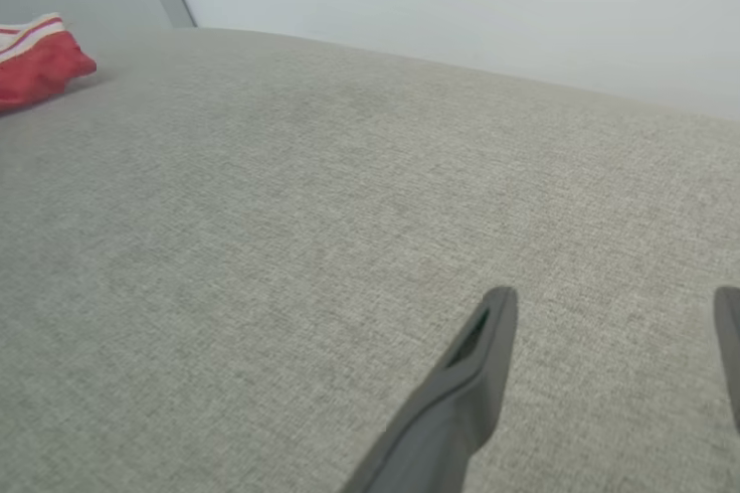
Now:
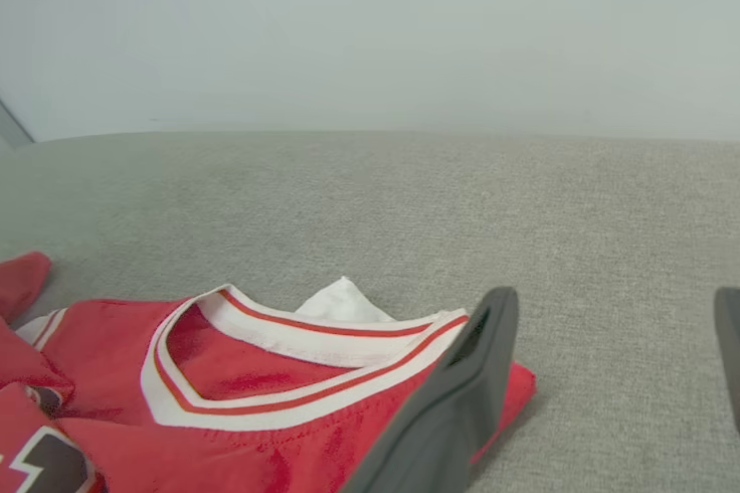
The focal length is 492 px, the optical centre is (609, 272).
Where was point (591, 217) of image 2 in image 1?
out of view
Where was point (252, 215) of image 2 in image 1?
[375, 155]
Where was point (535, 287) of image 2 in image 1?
out of view
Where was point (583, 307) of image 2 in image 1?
out of view
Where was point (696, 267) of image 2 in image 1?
out of view
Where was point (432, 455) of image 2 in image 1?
on the gripper
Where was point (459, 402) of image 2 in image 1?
on the gripper
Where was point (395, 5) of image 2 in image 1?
out of view
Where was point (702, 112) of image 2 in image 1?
out of view
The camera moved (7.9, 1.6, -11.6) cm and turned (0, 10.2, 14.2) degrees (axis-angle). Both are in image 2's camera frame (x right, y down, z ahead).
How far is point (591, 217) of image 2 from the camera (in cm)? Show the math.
Same point in image 1: out of view, so can't triangulate
Depth by eye ≈ 31.2 cm
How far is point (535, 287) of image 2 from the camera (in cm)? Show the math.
Same point in image 1: out of view, so can't triangulate
Depth by eye ≈ 26.4 cm
